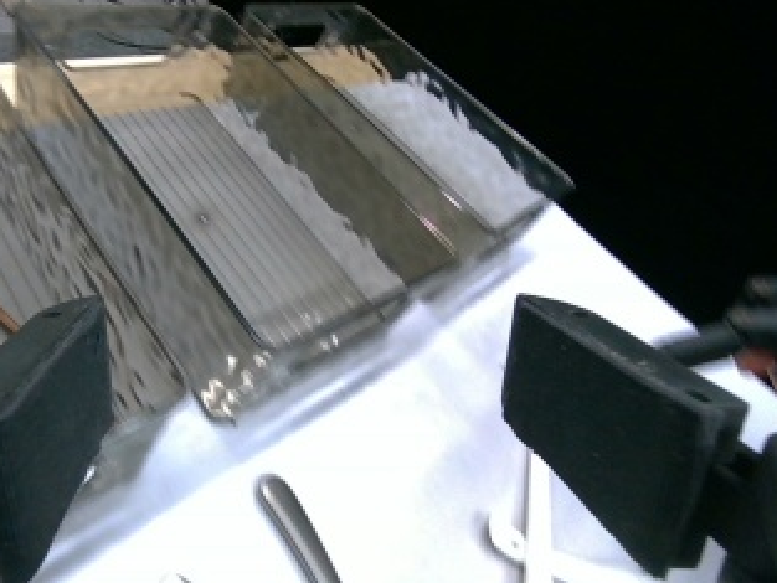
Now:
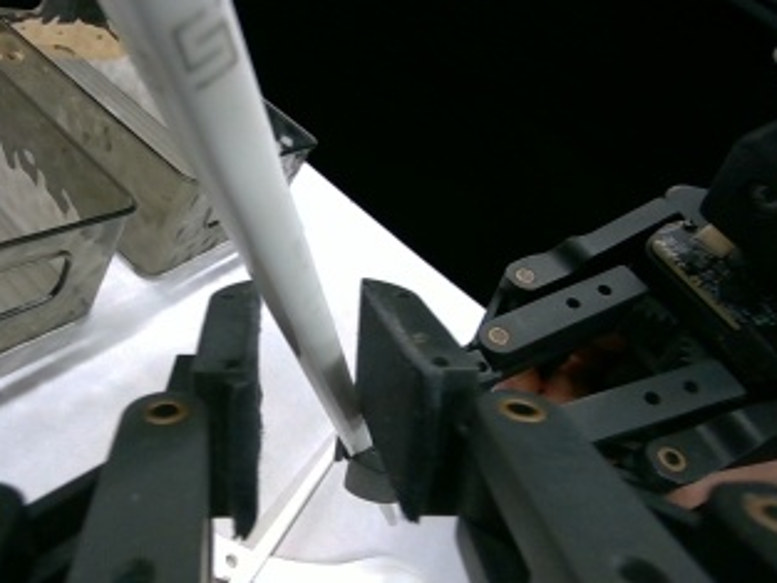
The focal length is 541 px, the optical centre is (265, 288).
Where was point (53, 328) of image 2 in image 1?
[368, 342]
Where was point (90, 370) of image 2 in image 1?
[395, 378]
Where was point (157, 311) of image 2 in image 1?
[435, 331]
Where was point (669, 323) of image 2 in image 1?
out of view
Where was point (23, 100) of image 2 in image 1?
[361, 161]
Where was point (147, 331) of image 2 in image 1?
[429, 347]
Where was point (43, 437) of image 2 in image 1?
[374, 428]
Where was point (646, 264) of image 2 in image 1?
out of view
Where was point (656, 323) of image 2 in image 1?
out of view
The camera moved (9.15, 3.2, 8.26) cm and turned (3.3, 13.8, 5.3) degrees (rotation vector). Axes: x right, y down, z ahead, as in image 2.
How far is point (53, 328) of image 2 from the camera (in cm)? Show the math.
Same point in image 1: (368, 342)
Lens distortion: small
With the camera's turn undone = (368, 342) rotated by (-3.3, -13.8, -5.3) degrees = (243, 369)
Parallax in x = 243 - 53 = 190 px
Pixels from centre = 243 - 265 = -22 px
Depth = (focal length * move right - pixels from centre * move ahead) / parallax = (541 * 9.15 - (-22) * 8.26) / 190 = (4950.15 - (-181.72)) / 190 = 5131.87 / 190 = 27.0 cm
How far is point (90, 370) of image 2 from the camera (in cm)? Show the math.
Same point in image 1: (395, 378)
Lens distortion: small
With the camera's turn undone = (395, 378) rotated by (-3.3, -13.8, -5.3) degrees = (272, 401)
Parallax in x = 272 - 90 = 182 px
Pixels from centre = 272 - 265 = 7 px
Depth = (focal length * move right - pixels from centre * move ahead) / parallax = (541 * 9.15 - 7 * 8.26) / 182 = (4950.15 - 57.82) / 182 = 4892.33 / 182 = 26.9 cm
